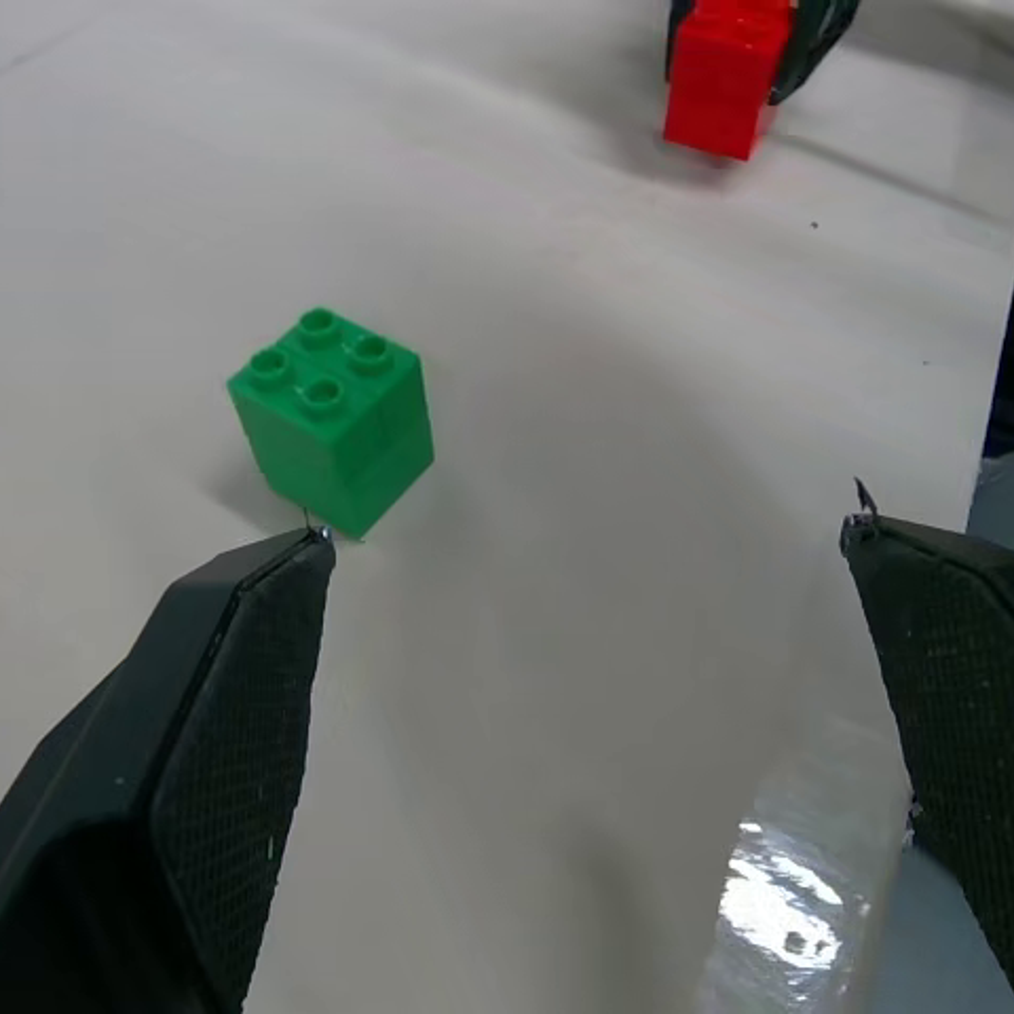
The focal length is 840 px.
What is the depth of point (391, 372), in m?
0.19
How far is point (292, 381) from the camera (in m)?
0.19
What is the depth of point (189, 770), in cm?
6.1
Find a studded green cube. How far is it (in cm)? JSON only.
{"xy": [332, 410], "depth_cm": 17.8}
